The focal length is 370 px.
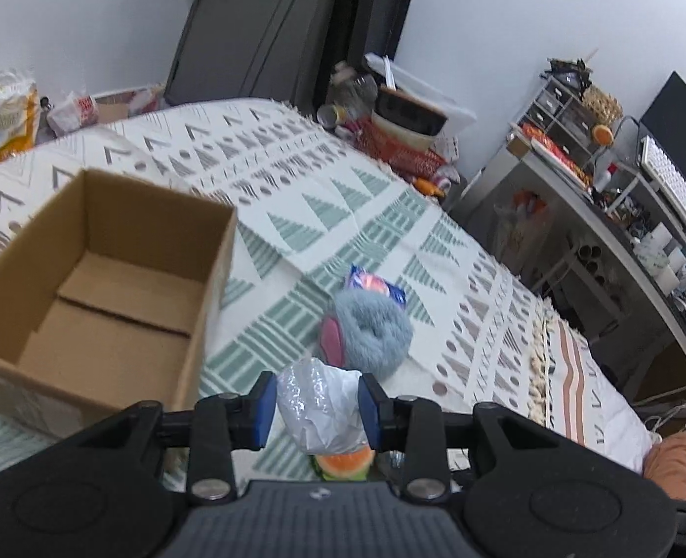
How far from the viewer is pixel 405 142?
2.240 feet

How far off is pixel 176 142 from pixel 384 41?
2.390 feet

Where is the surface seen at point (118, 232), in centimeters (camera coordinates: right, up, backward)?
(-20.0, 4.4, -28.4)

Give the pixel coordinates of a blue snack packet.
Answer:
[374, 286]

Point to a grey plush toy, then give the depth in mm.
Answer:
[367,333], 305 mm

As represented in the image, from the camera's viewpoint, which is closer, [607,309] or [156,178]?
[156,178]

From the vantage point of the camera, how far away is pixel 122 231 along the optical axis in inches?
11.19

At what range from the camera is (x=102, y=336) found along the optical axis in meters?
0.243

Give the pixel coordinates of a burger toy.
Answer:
(341, 463)

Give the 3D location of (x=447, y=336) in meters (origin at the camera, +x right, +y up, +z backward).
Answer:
(0.128, -0.069, -0.433)

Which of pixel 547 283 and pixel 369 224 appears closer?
pixel 369 224

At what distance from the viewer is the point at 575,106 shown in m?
0.716

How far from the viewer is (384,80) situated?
748 mm

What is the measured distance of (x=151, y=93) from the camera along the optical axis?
1.244 meters

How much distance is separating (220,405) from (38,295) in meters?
0.233

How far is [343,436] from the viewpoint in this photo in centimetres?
14.3

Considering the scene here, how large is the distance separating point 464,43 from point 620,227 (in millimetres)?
668

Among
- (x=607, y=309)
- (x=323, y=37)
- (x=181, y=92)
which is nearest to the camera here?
(x=323, y=37)

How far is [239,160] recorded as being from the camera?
1.648 feet
